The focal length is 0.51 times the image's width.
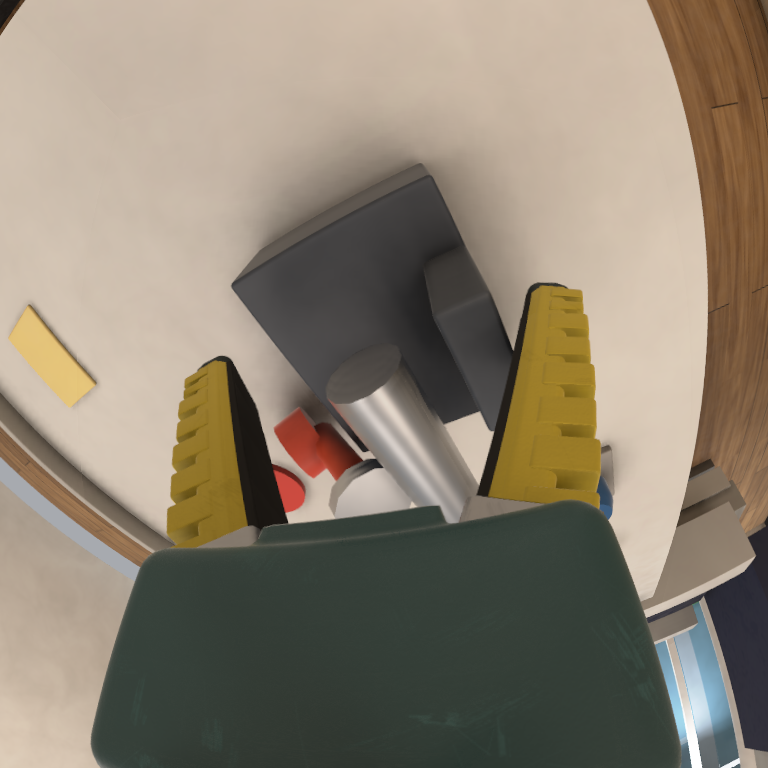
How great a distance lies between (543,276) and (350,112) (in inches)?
5.43

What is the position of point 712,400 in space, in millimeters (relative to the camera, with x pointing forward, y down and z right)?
(1394, 78, 1558)

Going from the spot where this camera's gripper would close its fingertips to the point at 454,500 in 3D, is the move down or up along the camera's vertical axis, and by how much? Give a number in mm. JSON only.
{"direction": "down", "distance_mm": 61}

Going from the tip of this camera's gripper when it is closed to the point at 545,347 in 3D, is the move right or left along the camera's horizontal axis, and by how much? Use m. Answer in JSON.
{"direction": "right", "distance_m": 0.042}

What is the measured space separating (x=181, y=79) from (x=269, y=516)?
0.207 metres

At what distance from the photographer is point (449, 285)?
0.423ft

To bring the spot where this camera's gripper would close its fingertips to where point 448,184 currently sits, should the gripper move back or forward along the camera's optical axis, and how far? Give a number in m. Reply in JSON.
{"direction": "forward", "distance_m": 0.038}

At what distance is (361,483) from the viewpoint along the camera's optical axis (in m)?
0.179

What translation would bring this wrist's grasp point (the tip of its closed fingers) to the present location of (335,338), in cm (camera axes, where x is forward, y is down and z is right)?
(4.1, -1.0, -2.1)

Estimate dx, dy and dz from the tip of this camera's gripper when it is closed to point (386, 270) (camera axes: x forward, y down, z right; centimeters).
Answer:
(1.9, -3.6, 0.3)

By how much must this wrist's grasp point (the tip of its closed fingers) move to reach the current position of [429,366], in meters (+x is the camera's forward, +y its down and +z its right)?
(0.050, 0.003, 0.024)

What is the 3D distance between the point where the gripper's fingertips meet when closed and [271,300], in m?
0.062

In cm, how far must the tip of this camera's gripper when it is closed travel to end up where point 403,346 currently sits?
4.5

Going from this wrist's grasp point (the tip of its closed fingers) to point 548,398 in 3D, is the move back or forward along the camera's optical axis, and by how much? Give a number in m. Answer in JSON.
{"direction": "back", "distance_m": 0.063}

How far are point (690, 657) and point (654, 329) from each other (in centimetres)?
440.4

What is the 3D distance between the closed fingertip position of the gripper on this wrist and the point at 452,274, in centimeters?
3.8

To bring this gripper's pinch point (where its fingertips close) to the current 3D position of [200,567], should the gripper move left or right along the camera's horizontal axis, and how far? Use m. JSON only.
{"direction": "left", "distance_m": 0.027}

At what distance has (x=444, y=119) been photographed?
157 millimetres

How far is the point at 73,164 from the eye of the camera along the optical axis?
0.156 meters

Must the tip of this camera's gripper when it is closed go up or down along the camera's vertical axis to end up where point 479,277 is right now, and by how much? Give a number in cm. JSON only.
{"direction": "up", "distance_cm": 2.4}
